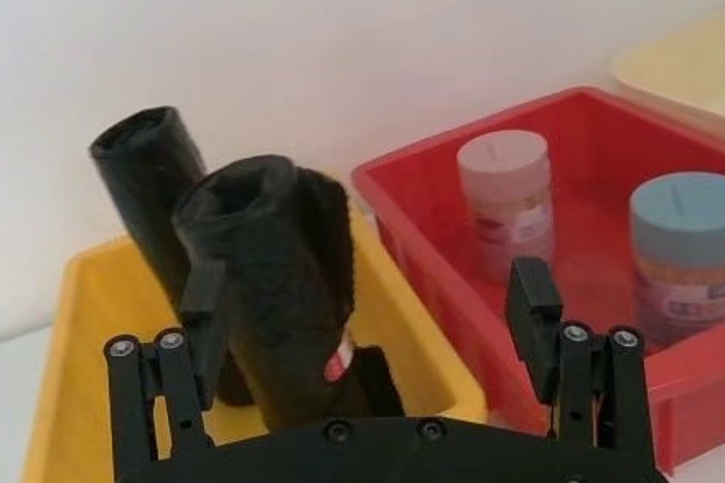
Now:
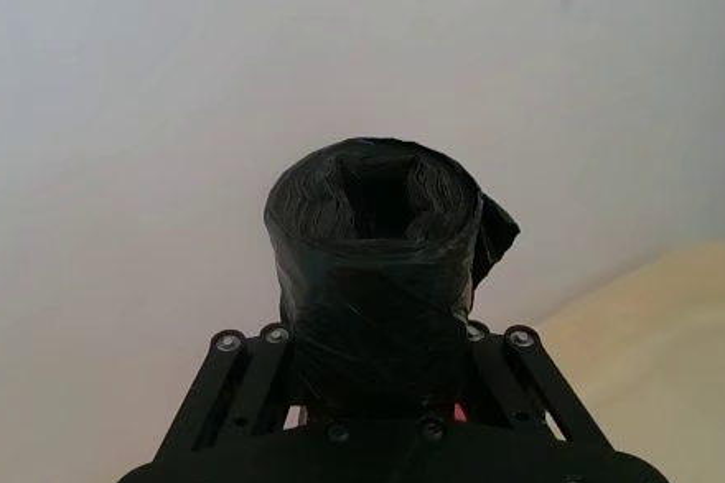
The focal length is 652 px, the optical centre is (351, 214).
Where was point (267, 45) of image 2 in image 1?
out of view
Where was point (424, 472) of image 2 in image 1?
on the gripper
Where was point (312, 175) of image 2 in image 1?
moved
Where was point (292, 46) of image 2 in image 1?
out of view
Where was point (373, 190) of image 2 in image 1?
moved
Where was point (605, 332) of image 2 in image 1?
out of view
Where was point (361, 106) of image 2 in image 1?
out of view
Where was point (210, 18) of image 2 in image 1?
out of view
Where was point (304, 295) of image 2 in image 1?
on the gripper
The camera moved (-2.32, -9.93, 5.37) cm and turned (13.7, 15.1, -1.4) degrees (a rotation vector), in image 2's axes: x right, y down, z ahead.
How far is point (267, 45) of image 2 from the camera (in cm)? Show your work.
Match in image 1: out of view, so can't triangulate
Depth: about 37.7 cm
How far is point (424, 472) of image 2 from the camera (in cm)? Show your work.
Match in image 1: it moves with the camera, so can't triangulate
Depth: about 11.3 cm
